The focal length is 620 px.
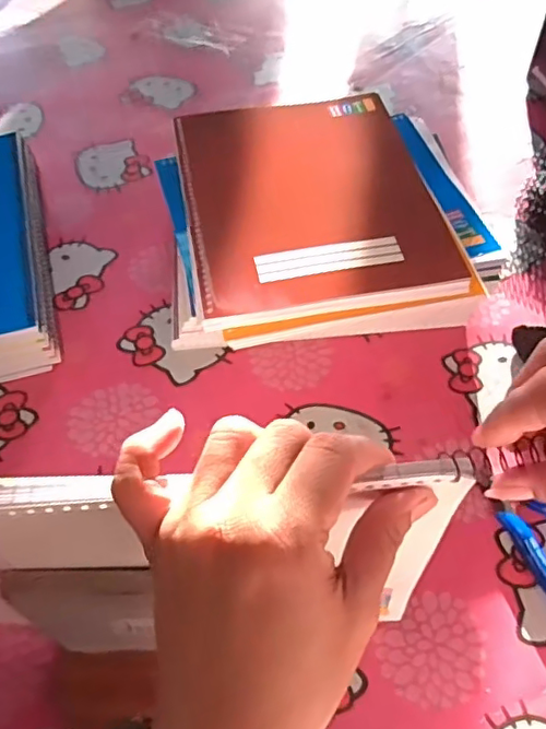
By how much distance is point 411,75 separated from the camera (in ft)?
2.509

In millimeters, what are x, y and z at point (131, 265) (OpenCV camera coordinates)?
(-130, -92, 577)

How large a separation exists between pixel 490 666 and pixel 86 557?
0.249m

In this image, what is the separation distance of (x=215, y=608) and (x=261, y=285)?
29.9 centimetres

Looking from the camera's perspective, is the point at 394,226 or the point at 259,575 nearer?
the point at 259,575

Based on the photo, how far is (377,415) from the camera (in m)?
0.475

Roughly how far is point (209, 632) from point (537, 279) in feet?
1.529

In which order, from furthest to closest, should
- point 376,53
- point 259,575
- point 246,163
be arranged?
point 376,53, point 246,163, point 259,575

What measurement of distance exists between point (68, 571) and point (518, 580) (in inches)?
10.93

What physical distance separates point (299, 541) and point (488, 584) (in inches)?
10.47

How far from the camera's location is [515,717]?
1.176 ft

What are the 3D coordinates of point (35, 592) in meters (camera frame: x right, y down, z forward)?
(-0.110, 0.106, 0.297)

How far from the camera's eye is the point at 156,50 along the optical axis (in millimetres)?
801

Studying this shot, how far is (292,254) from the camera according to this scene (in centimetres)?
47.2

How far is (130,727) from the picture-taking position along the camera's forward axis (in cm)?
21.5

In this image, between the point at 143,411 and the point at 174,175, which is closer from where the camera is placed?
the point at 143,411

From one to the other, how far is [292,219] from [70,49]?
0.505 metres

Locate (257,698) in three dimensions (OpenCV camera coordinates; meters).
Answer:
(-0.004, 0.098, 0.185)

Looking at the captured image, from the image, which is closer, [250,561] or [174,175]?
[250,561]

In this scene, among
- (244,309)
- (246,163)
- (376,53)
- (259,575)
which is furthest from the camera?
(376,53)

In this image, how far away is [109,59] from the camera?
0.791m

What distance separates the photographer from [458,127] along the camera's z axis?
2.211ft

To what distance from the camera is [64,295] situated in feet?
1.813
